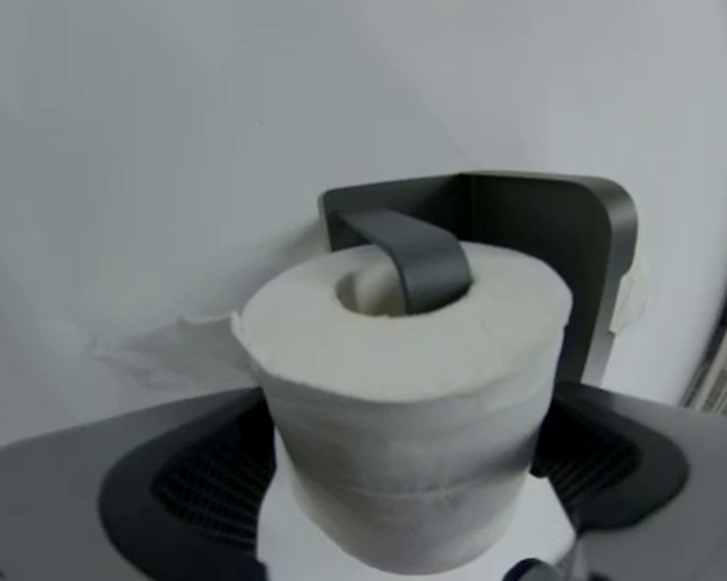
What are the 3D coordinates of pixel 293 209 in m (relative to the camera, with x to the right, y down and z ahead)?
(-0.033, -0.036, 0.128)

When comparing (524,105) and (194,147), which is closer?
(194,147)

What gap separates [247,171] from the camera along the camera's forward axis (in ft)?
0.380

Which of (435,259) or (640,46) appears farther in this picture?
(640,46)

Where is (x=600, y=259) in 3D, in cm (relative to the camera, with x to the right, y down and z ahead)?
(7.5, -0.8, 7.2)

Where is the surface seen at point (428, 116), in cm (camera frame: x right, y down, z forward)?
(3.1, -8.6, 12.4)

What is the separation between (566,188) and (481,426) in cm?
8.0

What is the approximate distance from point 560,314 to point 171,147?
153 mm

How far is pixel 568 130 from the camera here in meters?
0.145

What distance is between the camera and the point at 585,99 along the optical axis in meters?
0.138

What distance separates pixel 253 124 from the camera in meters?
0.108

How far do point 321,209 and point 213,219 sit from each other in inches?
1.92

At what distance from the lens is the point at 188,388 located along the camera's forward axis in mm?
146

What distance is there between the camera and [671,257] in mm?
262

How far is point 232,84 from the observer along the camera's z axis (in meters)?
0.099

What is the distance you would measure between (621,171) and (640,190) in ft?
0.165

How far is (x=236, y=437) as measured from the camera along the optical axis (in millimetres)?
75

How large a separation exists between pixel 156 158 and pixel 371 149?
0.096 metres

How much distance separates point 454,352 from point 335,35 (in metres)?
0.136

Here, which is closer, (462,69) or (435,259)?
(435,259)

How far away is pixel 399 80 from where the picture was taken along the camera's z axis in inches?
4.46

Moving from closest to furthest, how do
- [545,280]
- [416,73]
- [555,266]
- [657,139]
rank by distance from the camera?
[545,280]
[555,266]
[416,73]
[657,139]

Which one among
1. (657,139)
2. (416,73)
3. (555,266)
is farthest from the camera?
(657,139)
